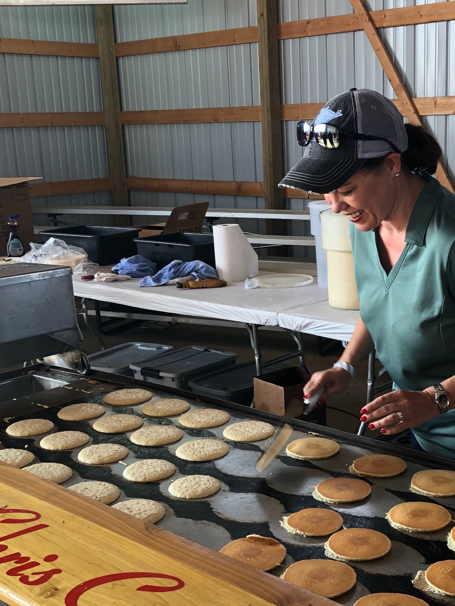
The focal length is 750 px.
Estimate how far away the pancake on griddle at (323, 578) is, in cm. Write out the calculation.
Edge pixels: (290, 565), (353, 586)
Physical span ≈ 12.0 cm
Span in the image = √((353 − 290)² + (586 − 565)²) = 66 px
Distance = focal length × physical span / span in the image = 750 × 12.0 / 66 = 136.4 cm
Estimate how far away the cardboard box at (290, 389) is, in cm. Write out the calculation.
Edge pixels: (251, 403), (325, 403)
Physical span ≈ 24.0 cm
Span in the image = 325 − 251 = 74 px
Distance = focal length × physical span / span in the image = 750 × 24.0 / 74 = 243.2 cm
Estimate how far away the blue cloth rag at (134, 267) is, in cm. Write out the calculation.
Edge pixels: (114, 265), (156, 272)
Physical span ≈ 25.5 cm
Span in the image = √((156 − 114)² + (272 − 265)²) = 43 px
Distance = focal length × physical span / span in the image = 750 × 25.5 / 43 = 444.8 cm
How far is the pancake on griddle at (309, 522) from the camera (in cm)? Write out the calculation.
Edge pixels: (283, 522), (343, 522)
Physical span ≈ 12.2 cm
Span in the image = 343 − 283 = 60 px
Distance = focal length × physical span / span in the image = 750 × 12.2 / 60 = 152.5 cm
